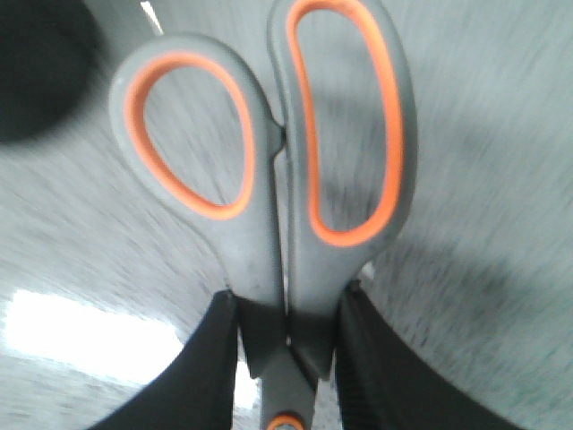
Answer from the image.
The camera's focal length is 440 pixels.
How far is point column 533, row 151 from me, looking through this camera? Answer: 8.4 in.
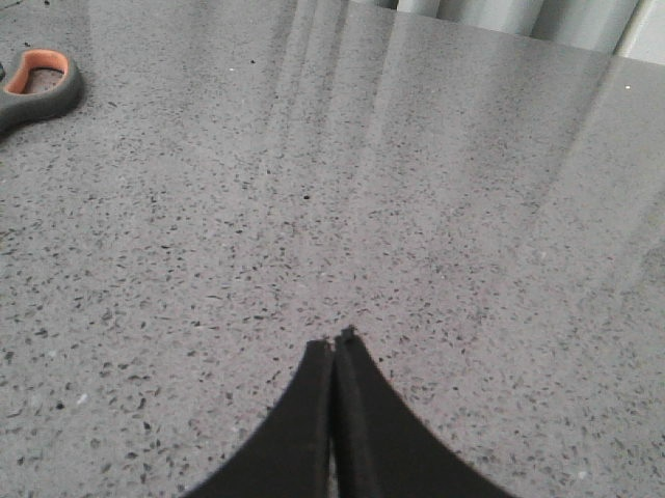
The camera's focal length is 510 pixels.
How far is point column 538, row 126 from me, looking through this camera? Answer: 14.5 in.
